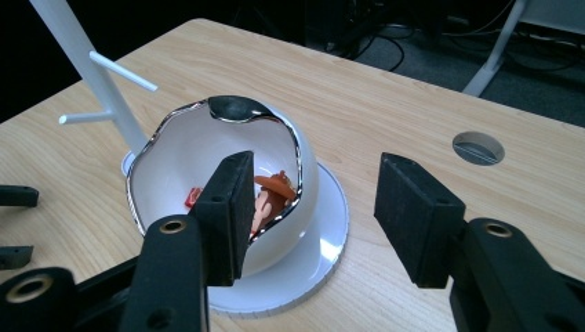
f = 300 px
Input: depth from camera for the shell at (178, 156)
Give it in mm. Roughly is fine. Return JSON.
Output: {"result_mm": 249}
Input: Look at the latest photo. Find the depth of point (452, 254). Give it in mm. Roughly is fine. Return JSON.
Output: {"result_mm": 73}
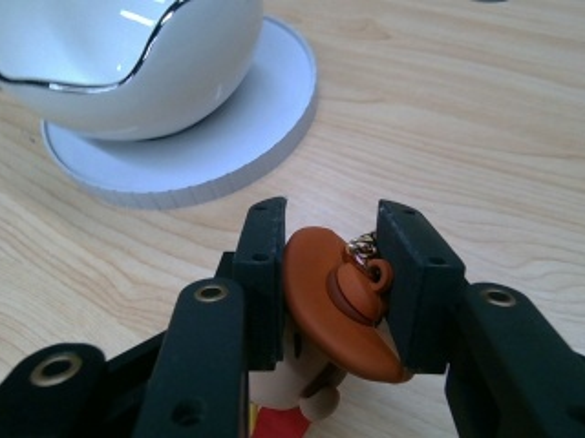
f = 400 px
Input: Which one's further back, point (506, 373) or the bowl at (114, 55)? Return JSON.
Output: {"result": "bowl at (114, 55)"}
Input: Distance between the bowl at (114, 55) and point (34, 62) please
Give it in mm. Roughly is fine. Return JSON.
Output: {"result_mm": 44}
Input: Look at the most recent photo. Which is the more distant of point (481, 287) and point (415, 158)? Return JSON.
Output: {"result": "point (415, 158)"}
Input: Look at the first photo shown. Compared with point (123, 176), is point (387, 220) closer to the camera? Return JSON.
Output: {"result": true}
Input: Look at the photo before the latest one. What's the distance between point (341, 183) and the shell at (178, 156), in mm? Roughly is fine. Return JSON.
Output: {"result_mm": 154}
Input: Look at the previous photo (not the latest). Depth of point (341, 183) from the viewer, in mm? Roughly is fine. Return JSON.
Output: {"result_mm": 300}
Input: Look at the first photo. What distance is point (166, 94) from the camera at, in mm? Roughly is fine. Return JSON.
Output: {"result_mm": 427}
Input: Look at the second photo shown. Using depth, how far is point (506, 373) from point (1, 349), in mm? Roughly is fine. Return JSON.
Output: {"result_mm": 206}
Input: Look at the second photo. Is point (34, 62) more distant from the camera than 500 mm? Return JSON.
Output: {"result": false}
